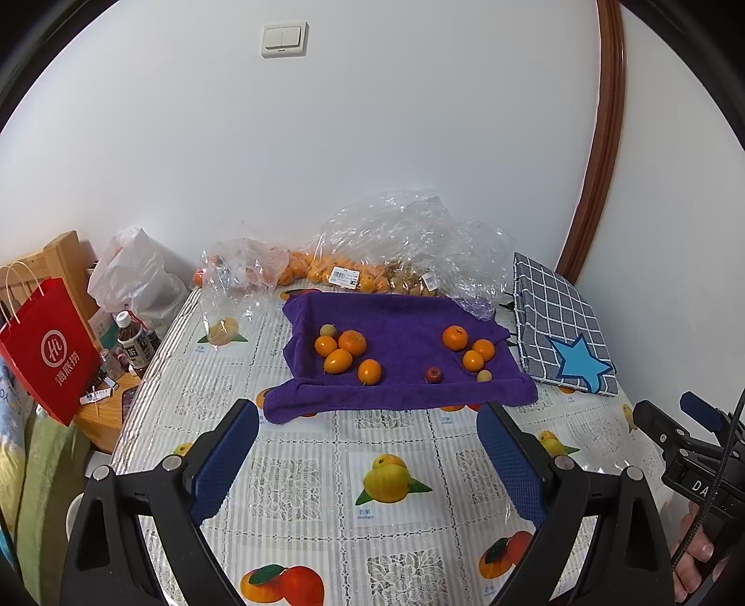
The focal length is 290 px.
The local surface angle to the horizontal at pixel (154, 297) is 85°.
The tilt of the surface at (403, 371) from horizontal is 0°.
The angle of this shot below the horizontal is 35°.
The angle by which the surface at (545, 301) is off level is 24°.
